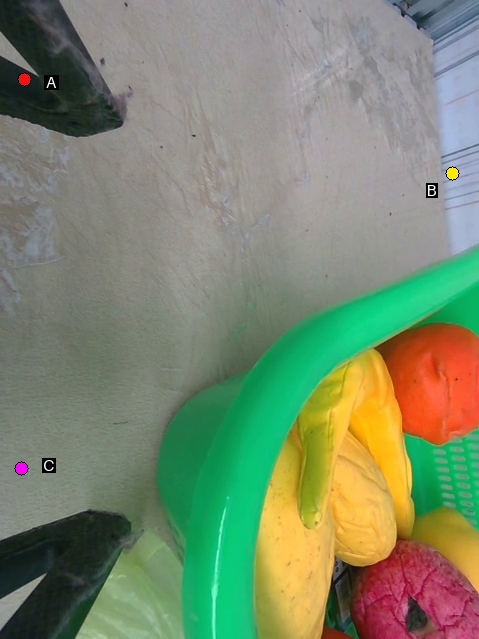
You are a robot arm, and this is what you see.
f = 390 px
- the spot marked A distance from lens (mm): 81
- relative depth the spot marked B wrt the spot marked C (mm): 260
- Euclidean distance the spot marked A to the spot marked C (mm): 124
